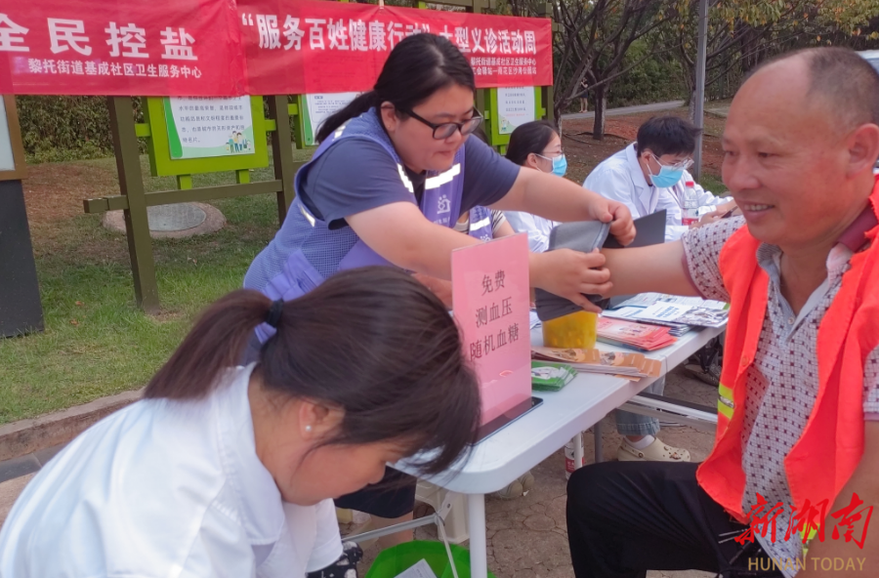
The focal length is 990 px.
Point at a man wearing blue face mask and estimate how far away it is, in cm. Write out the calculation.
Pixel: (648, 195)
Edge pixels: (648, 459), (659, 116)
Span in pixels = √((659 − 648)² + (459 − 116)²) = 343 px
Physical span ≈ 115.3 cm
Depth = focal length × physical span ÷ span in pixels = 990 × 115.3 ÷ 343 = 332.8 cm
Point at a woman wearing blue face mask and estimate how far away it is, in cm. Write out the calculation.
Pixel: (541, 159)
Edge pixels: (533, 251), (537, 120)
Span in pixels = √((537 − 533)² + (251 − 120)²) = 131 px
Physical span ≈ 42.9 cm
Depth = focal length × physical span ÷ span in pixels = 990 × 42.9 ÷ 131 = 324.2 cm
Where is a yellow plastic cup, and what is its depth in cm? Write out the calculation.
Pixel: (571, 331)
Edge pixels: (543, 336), (597, 327)
Span in pixels = √((597 − 543)² + (336 − 327)²) = 55 px
Physical span ≈ 11.1 cm
Depth = focal length × physical span ÷ span in pixels = 990 × 11.1 ÷ 55 = 199.8 cm
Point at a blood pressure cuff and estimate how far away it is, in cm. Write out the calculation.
Pixel: (588, 244)
Edge pixels: (537, 303), (664, 209)
Span in pixels = √((664 − 537)² + (303 − 209)²) = 158 px
Physical span ≈ 31.1 cm
Depth = focal length × physical span ÷ span in pixels = 990 × 31.1 ÷ 158 = 194.9 cm
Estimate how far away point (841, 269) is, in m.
1.505
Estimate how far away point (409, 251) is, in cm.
173.6
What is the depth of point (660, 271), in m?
1.884
